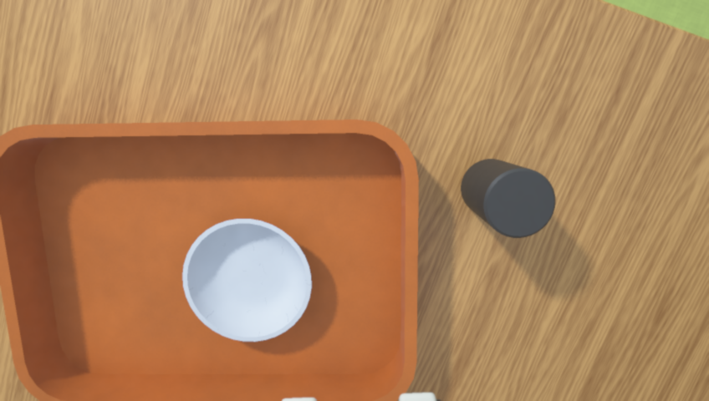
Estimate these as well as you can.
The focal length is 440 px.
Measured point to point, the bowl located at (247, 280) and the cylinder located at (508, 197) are 6.9 in apart.
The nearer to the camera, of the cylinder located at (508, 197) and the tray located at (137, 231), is the cylinder.
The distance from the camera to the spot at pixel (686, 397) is 12.2 in.
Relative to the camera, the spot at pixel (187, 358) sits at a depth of 12.2 in.
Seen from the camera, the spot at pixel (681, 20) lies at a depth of 44.7 in.
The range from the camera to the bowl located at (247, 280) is 11.6 in.
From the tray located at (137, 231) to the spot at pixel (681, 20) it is 54.9 in.
